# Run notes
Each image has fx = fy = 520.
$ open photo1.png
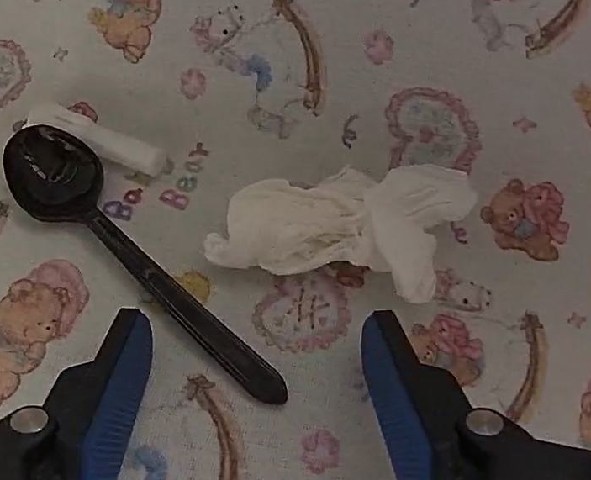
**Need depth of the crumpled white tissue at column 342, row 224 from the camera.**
5.6in

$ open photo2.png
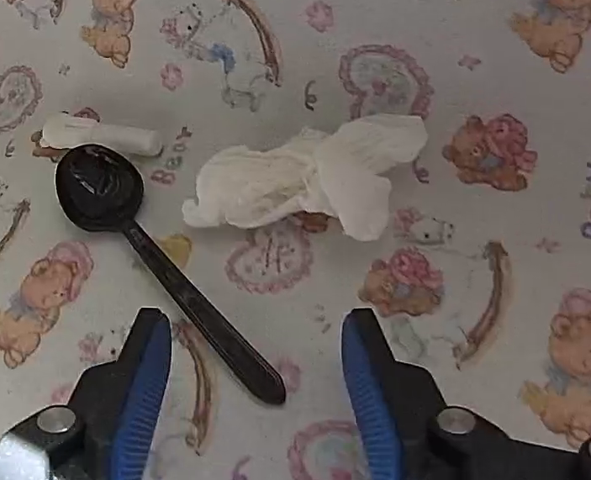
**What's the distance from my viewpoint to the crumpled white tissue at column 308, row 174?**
6.1in

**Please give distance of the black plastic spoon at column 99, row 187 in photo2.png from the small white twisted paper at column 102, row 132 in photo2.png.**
1.2in

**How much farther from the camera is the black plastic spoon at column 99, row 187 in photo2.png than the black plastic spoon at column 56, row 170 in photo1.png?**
1.1in

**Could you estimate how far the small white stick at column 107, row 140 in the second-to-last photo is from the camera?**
6.3in

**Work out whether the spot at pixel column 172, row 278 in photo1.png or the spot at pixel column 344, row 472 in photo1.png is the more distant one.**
the spot at pixel column 172, row 278 in photo1.png

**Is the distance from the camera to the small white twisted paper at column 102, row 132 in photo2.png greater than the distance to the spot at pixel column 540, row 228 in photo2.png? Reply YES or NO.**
YES

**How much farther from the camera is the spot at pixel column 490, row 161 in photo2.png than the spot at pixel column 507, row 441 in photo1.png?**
3.8in

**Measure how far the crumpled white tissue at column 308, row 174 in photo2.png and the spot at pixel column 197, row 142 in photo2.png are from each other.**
2.2in

